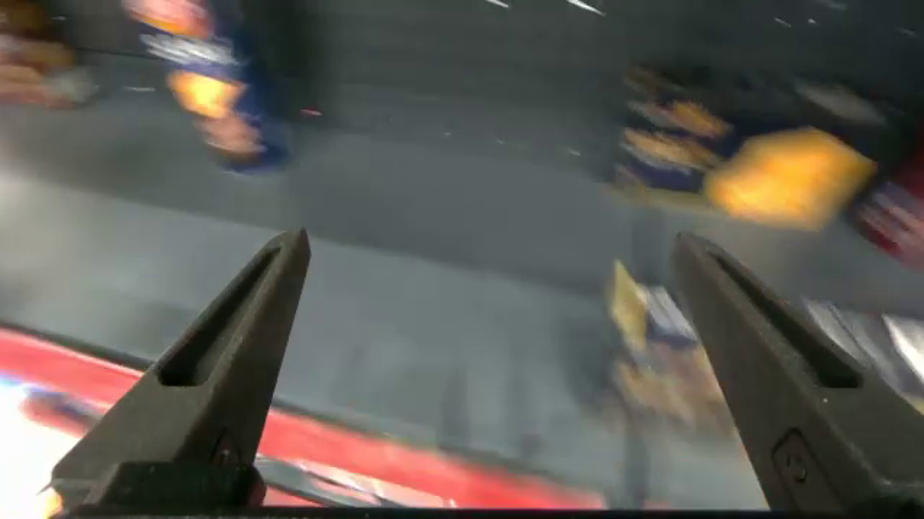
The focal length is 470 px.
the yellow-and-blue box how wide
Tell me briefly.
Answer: Around 114 millimetres across.
